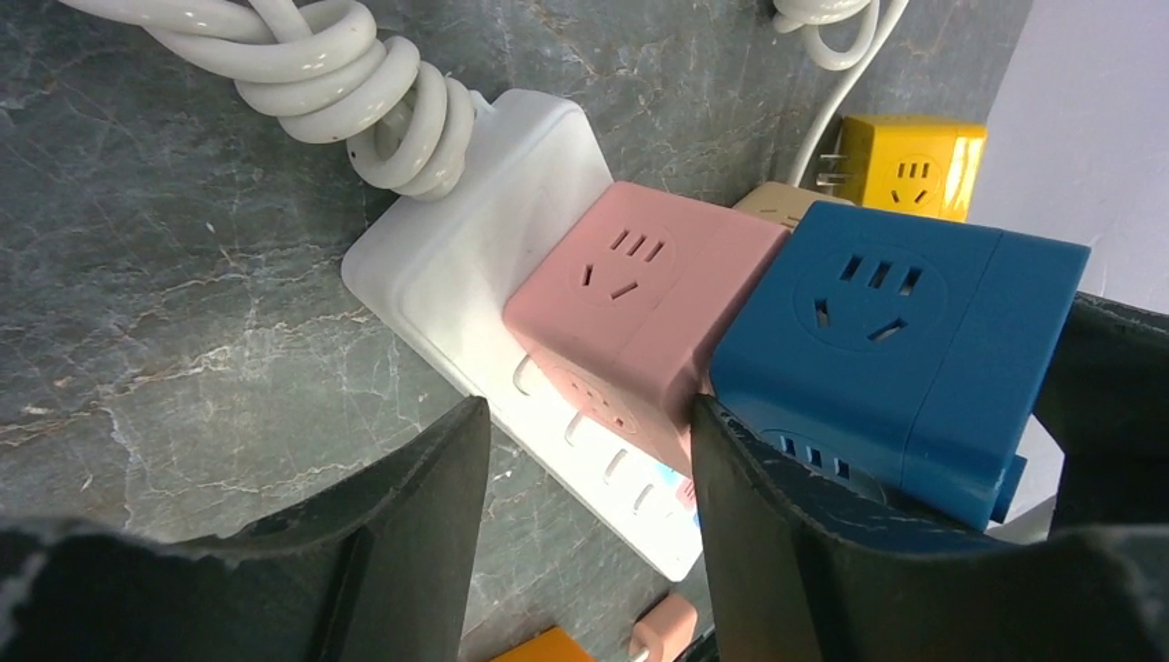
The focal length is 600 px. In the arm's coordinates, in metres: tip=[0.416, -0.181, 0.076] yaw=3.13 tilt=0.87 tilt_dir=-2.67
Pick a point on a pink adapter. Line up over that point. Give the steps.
Pink adapter: pixel (619, 313)
Going straight down, the gripper lands at: (496, 356)
Error right in the picture ≈ 0.015 m
Error up in the picture ≈ 0.020 m
Picture right, in the arm's axes = (cos(yaw), sin(yaw)) = (cos(3.13), sin(3.13)) = (-1.000, 0.012)
Picture up, in the arm's axes = (-sin(yaw), cos(yaw)) = (-0.012, -1.000)
Move = error right × picture right + error up × picture up = 0.015 × (-1.000, 0.012) + 0.020 × (-0.012, -1.000) = (-0.015, -0.020) m
Target = tip + move = (0.416, -0.181) + (-0.015, -0.020) = (0.401, -0.201) m
Length of the move = √((-0.015)² + (-0.020)²) = 0.025 m
Already lined up (within 0.02 m)? 0.025 ≥ 0.02, so no
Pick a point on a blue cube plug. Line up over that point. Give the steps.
Blue cube plug: pixel (882, 352)
Going straight down, the gripper lands at: (496, 356)
Error right in the picture ≈ 0.031 m
Error up in the picture ≈ 0.026 m
Picture right, in the arm's axes = (cos(yaw), sin(yaw)) = (cos(3.13), sin(3.13)) = (-1.000, 0.012)
Picture up, in the arm's axes = (-sin(yaw), cos(yaw)) = (-0.012, -1.000)
Move = error right × picture right + error up × picture up = 0.031 × (-1.000, 0.012) + 0.026 × (-0.012, -1.000) = (-0.031, -0.026) m
Target = tip + move = (0.416, -0.181) + (-0.031, -0.026) = (0.385, -0.207) m
Length of the move = √((-0.031)² + (-0.026)²) = 0.040 m
Already lined up (within 0.02 m)? 0.040 ≥ 0.02, so no
